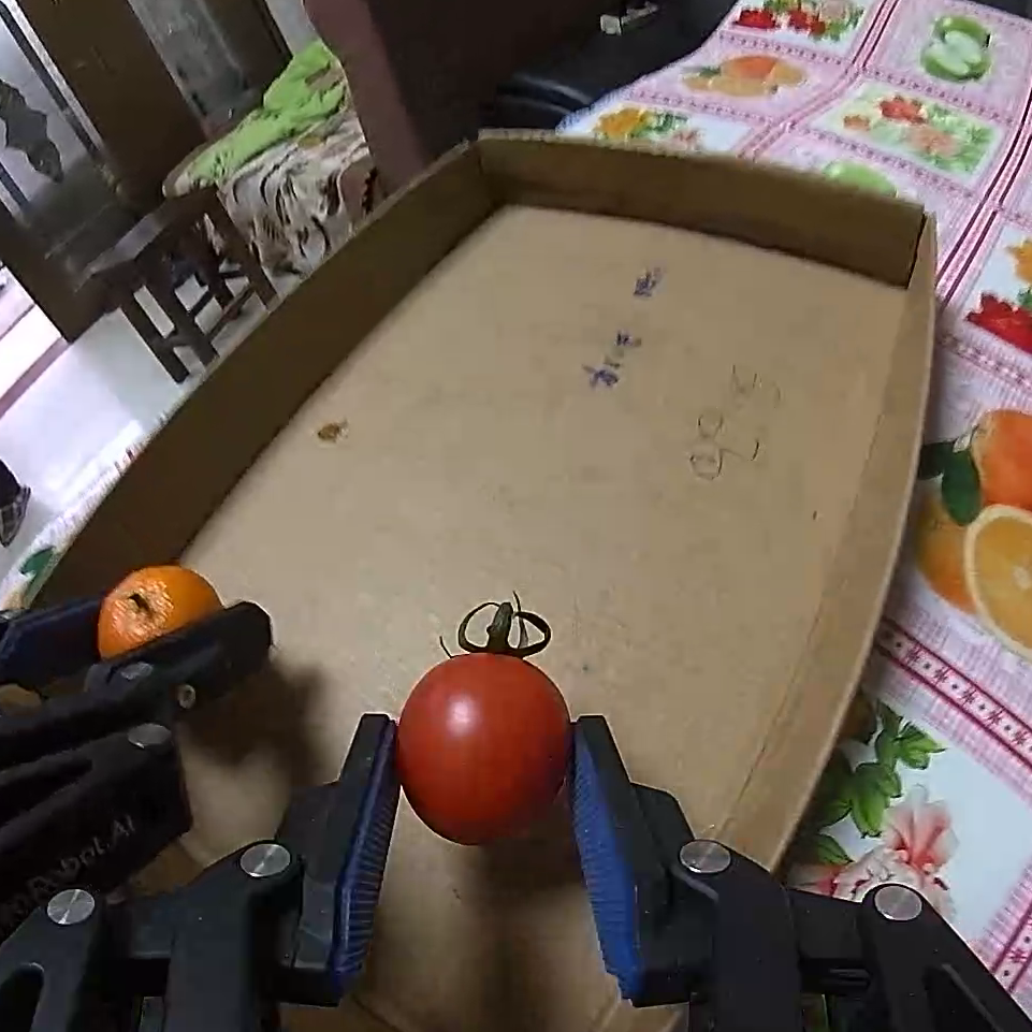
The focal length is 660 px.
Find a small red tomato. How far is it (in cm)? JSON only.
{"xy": [481, 742], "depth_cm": 10.3}
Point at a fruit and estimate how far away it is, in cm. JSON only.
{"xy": [153, 601], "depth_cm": 15.0}
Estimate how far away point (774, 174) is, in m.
0.197
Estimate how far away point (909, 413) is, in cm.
13.9
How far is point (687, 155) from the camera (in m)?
0.213
